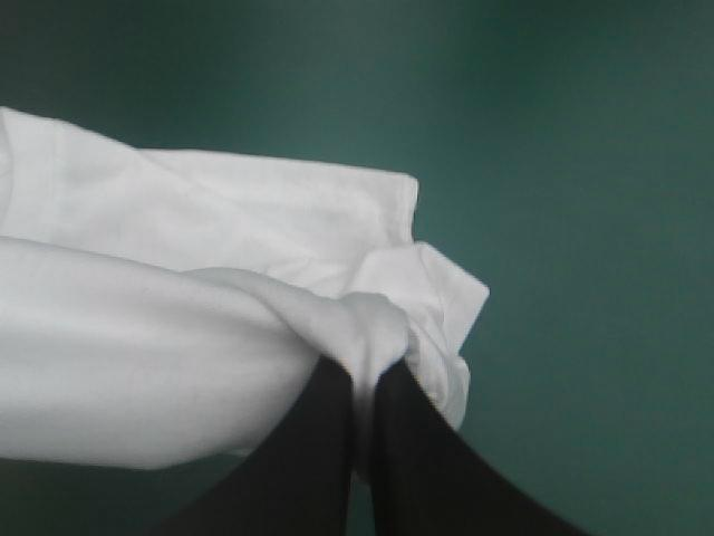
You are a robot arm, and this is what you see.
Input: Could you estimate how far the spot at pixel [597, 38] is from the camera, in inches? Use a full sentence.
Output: In camera coordinates, the spot at pixel [597, 38] has a depth of 11.6in.
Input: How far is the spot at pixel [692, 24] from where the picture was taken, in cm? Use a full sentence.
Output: The distance between the lens and the spot at pixel [692, 24] is 29.5cm.
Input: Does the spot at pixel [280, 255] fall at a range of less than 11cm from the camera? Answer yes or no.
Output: no
